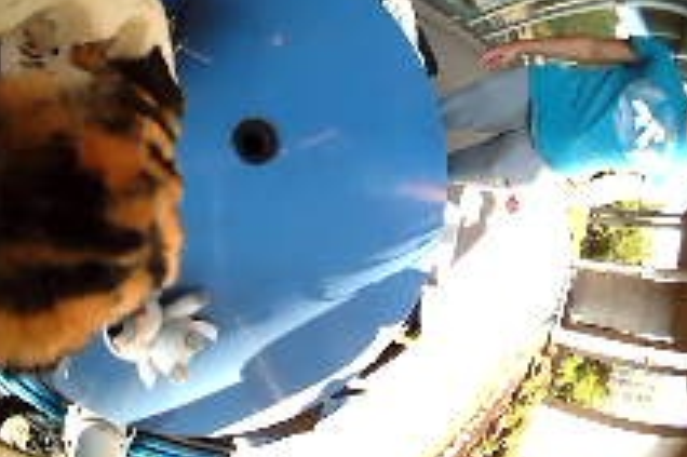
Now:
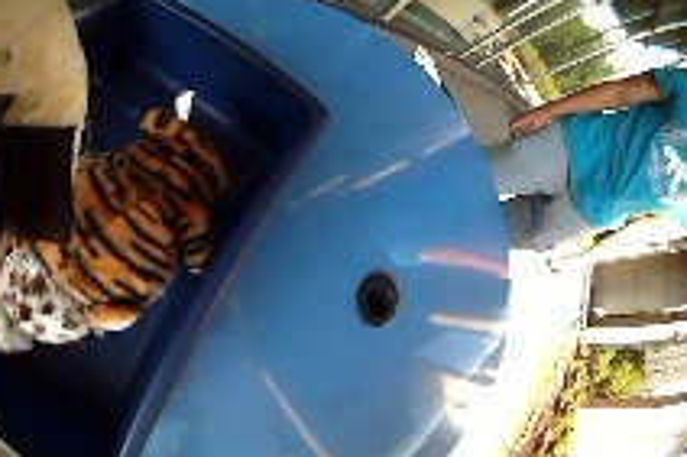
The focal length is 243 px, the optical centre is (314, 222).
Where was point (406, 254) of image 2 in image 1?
[296, 117]
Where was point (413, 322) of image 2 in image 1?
[295, 179]
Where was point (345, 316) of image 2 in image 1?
[217, 146]
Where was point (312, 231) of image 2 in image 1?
[204, 76]
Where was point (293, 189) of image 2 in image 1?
[196, 47]
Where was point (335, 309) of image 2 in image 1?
[211, 137]
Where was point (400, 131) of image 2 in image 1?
[316, 26]
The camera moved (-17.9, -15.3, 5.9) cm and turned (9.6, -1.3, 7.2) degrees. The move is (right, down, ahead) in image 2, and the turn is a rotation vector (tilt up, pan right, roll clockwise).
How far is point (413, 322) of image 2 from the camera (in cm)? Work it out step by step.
Match in image 1: (295, 179)
Lens distortion: too large to triangulate
Depth by eye: about 34.3 cm
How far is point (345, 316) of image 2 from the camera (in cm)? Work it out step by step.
Match in image 1: (217, 146)
Lens distortion: too large to triangulate
Depth by eye: about 28.9 cm
